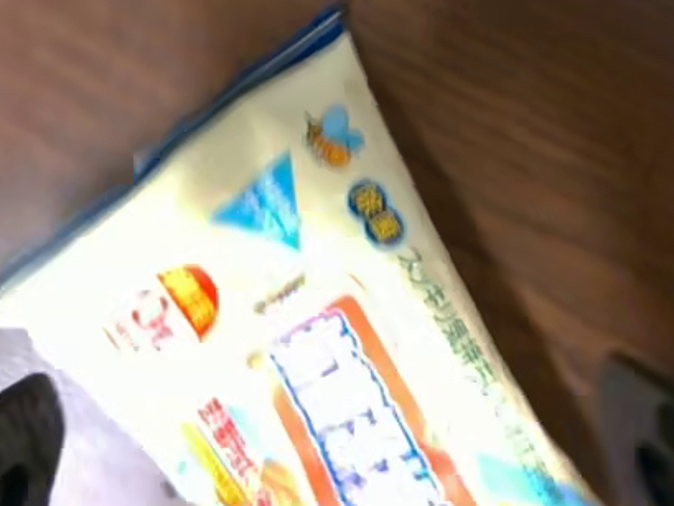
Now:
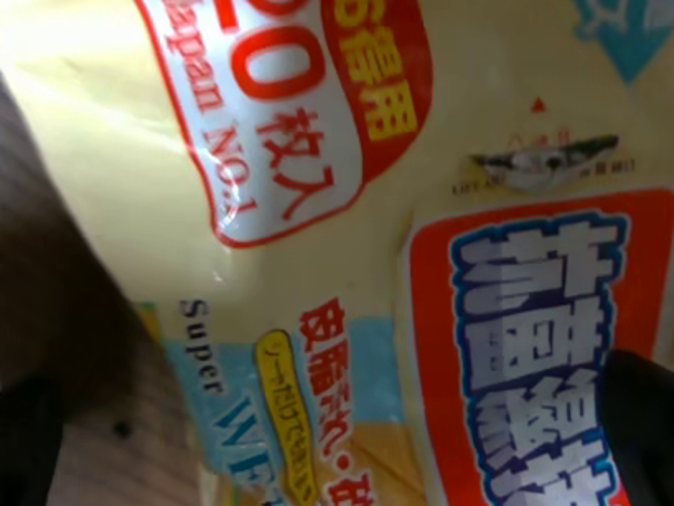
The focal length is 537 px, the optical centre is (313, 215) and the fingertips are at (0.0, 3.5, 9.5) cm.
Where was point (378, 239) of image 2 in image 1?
[229, 370]
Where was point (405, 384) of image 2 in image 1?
[277, 437]
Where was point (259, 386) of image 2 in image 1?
[189, 450]
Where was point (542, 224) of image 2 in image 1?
[302, 326]
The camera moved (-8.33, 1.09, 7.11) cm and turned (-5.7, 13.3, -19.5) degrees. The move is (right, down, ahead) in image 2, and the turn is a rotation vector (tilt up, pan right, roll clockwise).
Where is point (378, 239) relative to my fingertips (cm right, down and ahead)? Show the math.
In image 1: (229, 370)
Lens distortion: small
With the camera's turn undone = (229, 370) rotated by (5.7, -13.3, 19.5) degrees = (58, 263)
Parallax in x = 58 − 378 = -320 px
Pixels from centre = 58 − 313 = -255 px
Depth = (focal length × move right − pixels from centre × move ahead) / parallax = (537 × (-8.33) − (-255) × 7.11) / (-320) = (-4473.21 − (-1813.05)) / (-320) = -2660.16 / (-320) = 8.3 cm
Right of the camera = (x − centre x) × depth / focal length = (378 − 313) × 8.3 / 537 = 1.0 cm
Down from the camera = (y − centre y) × depth / focal length = (239 − 215) × 8.3 / 537 = 0.4 cm
From the fingertips = (right, down, depth) − fingertips = (1.0, 0.4, 8.3) − (0.0, 3.5, 9.5) = (1.0, -3.1, -1.2) cm
Would the fingertips close on that exact spot? no
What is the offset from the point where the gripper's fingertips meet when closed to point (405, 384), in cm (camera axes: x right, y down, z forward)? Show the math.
In image 1: (277, 437)
Lens distortion: small
With the camera's turn undone = (277, 437) rotated by (5.7, -13.3, 19.5) degrees = (87, 342)
Parallax in x = 87 − 405 = -318 px
Pixels from centre = 87 − 313 = -226 px
Depth = (focal length × move right − pixels from centre × move ahead) / parallax = (537 × (-8.33) − (-226) × 7.11) / (-318) = (-4473.21 − (-1606.86)) / (-318) = -2866.35 / (-318) = 9.0 cm
Right of the camera = (x − centre x) × depth / focal length = (405 − 313) × 9.0 / 537 = 1.5 cm
Down from the camera = (y − centre y) × depth / focal length = (384 − 215) × 9.0 / 537 = 2.8 cm
From the fingertips = (right, down, depth) − fingertips = (1.5, 2.8, 9.0) − (0.0, 3.5, 9.5) = (1.5, -0.7, -0.5) cm
Would the fingertips close on that exact spot? yes
